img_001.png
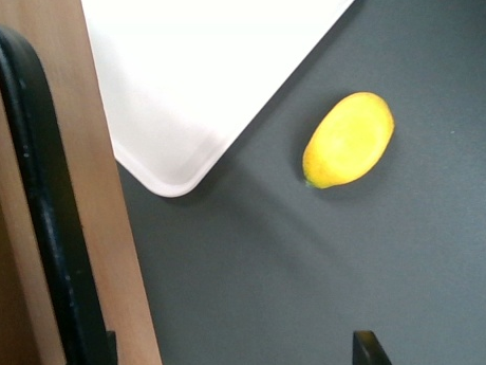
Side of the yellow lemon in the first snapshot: right.
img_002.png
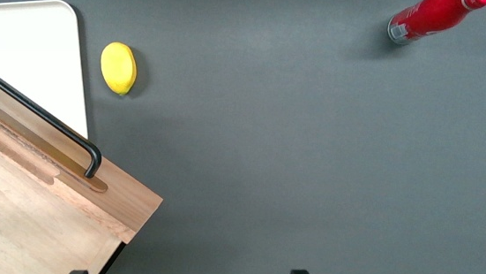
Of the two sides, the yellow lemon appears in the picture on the left.
